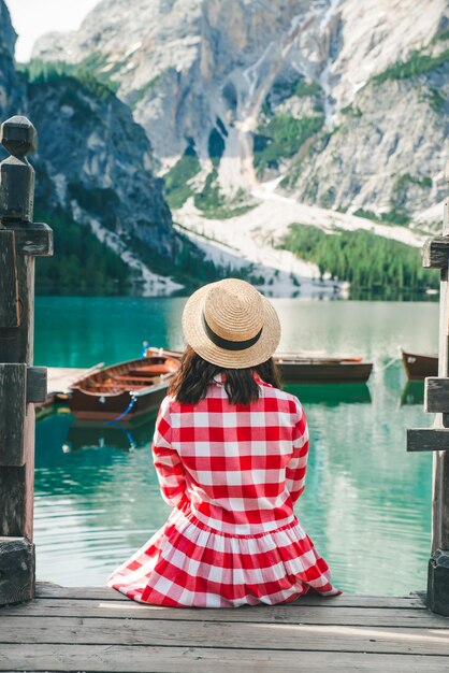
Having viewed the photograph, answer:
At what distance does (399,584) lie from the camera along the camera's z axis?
11914 mm

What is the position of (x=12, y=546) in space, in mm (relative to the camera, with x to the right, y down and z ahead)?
(-1315, 1302, 4914)

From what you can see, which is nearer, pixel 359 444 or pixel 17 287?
pixel 17 287

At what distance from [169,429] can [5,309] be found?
49.2 inches

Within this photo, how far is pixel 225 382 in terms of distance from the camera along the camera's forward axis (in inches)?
186

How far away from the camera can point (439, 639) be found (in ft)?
14.7

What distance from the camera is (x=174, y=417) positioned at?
187 inches

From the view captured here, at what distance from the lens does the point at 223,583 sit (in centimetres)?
466

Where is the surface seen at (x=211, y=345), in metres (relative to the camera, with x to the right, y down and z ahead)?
(-0.08, 0.05, 4.70)

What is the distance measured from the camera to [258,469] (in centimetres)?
475

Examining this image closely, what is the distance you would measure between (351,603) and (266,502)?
897 millimetres

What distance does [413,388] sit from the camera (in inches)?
1416

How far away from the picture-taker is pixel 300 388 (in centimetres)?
3472

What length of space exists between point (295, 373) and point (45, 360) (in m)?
12.9

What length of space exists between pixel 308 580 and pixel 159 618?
95 centimetres

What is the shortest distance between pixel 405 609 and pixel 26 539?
242cm

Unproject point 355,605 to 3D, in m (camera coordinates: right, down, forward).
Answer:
(0.81, 1.68, 4.94)

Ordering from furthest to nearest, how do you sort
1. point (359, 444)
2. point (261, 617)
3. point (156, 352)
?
1. point (156, 352)
2. point (359, 444)
3. point (261, 617)

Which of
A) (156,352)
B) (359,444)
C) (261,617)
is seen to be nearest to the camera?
(261,617)

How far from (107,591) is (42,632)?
2.21 feet

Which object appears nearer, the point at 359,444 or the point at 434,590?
the point at 434,590

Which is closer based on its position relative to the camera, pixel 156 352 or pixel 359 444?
pixel 359 444

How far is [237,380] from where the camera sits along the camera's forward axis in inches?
184
